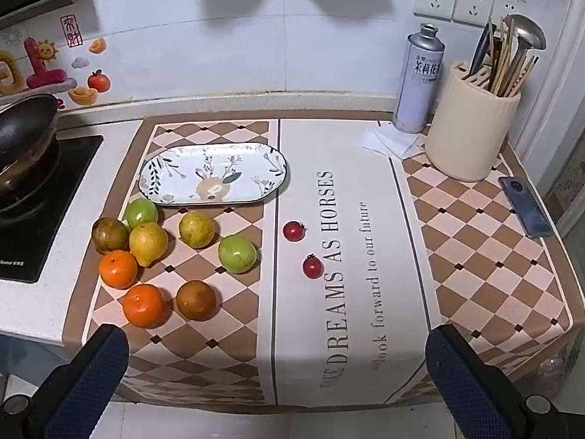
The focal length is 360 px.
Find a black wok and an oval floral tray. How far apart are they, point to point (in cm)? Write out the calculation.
Black wok: at (0, 153), depth ≈ 65.6 cm
Oval floral tray: at (193, 174), depth ≈ 66.7 cm
Difference across the image ≈ 50.6 cm
Depth difference = 66.7 − 65.6 = 1.1 cm
Total distance = √(difference across the image² + depth difference²) = √(50.6² + 1.1²) = 50.6 cm
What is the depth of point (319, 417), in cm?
106.9
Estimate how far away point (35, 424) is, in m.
0.058
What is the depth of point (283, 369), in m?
0.474
